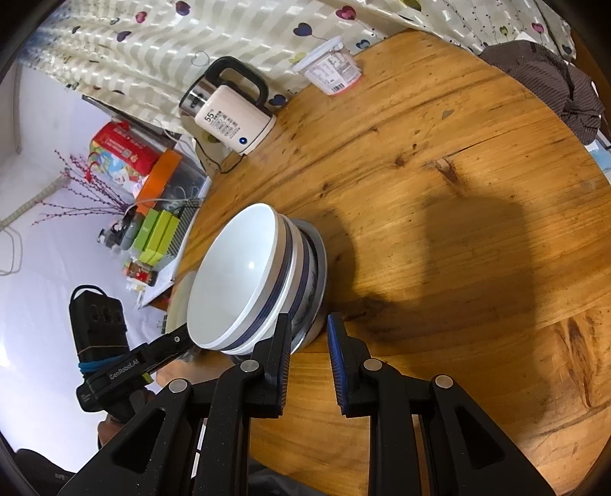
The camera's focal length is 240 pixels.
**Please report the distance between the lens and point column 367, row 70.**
About 32.7 cm from the camera.

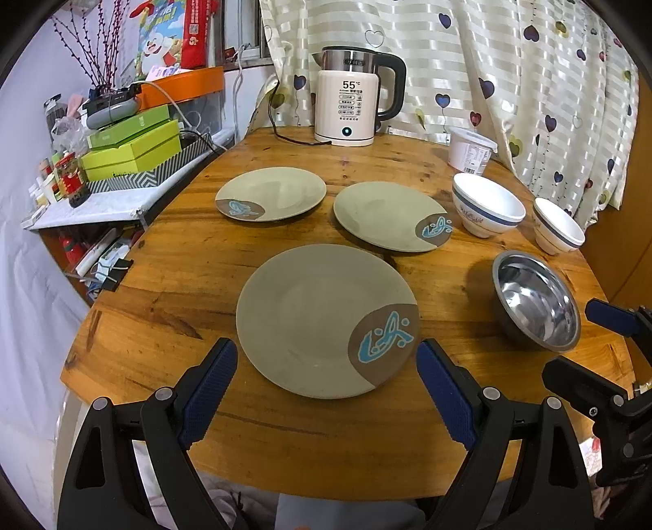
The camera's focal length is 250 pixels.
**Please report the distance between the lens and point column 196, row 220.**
About 30.4 cm from the camera.

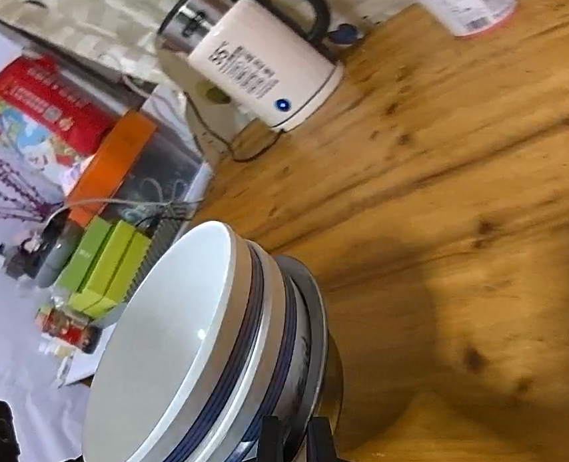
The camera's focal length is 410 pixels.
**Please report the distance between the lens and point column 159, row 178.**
About 86.7 cm from the camera.

